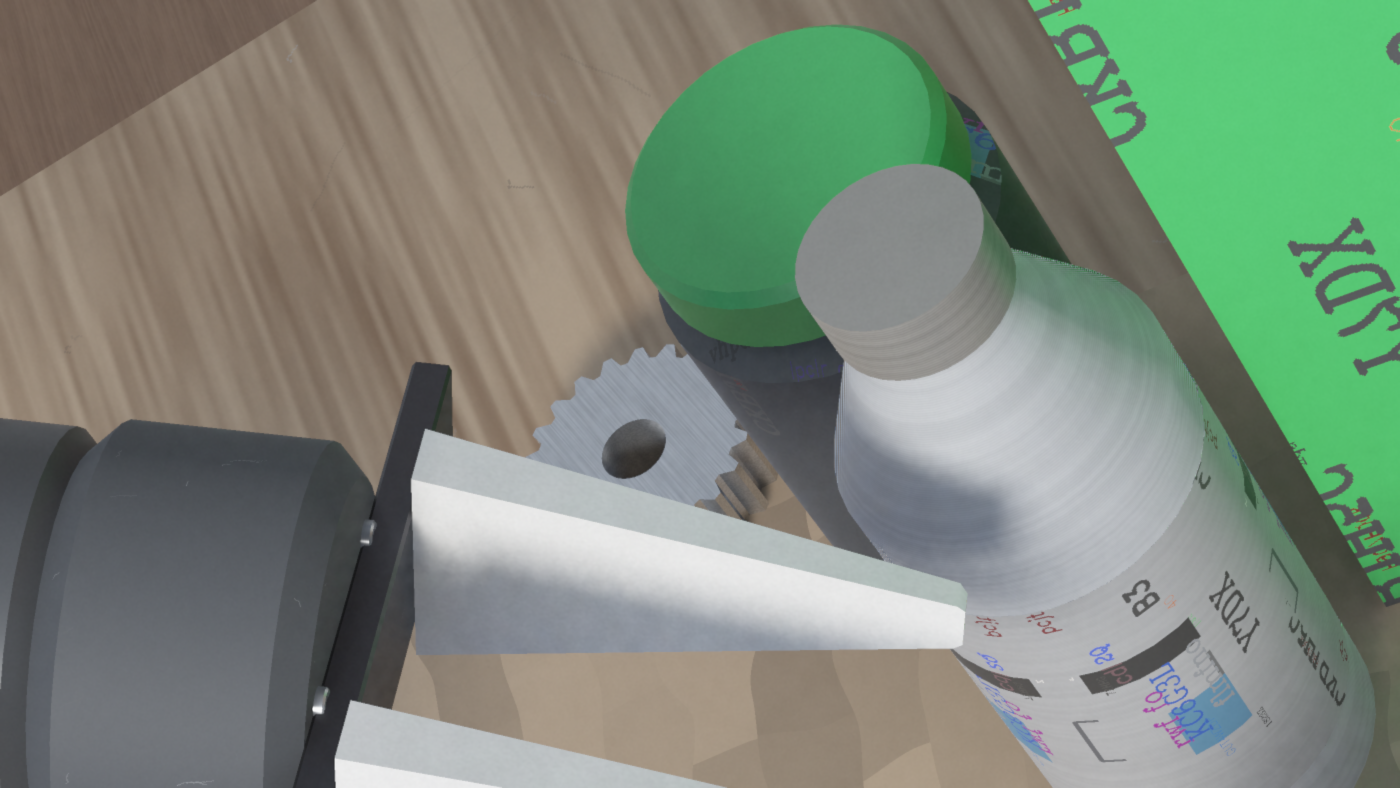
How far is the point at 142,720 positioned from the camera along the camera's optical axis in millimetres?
573

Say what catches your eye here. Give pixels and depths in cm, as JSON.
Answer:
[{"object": "bottle", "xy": [1073, 505], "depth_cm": 64.1}]

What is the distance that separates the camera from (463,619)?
62.5 centimetres

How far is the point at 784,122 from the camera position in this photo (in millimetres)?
716

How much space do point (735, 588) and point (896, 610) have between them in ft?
0.076

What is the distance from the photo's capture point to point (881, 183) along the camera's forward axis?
2.090 ft

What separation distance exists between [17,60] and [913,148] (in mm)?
1747

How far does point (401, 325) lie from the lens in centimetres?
87.7

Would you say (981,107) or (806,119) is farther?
(981,107)

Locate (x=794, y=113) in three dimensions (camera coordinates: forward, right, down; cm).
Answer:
(71.6, 1.6, -4.7)

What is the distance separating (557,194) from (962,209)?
0.261m

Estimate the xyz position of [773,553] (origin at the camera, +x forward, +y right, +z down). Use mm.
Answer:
(611, 10, 23)

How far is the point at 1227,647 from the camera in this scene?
677mm

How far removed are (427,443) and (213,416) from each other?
10.97 inches

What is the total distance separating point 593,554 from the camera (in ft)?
2.010

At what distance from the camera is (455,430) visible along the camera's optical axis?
2.802 ft

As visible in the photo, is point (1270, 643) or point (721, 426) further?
point (721, 426)

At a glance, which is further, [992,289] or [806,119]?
[806,119]
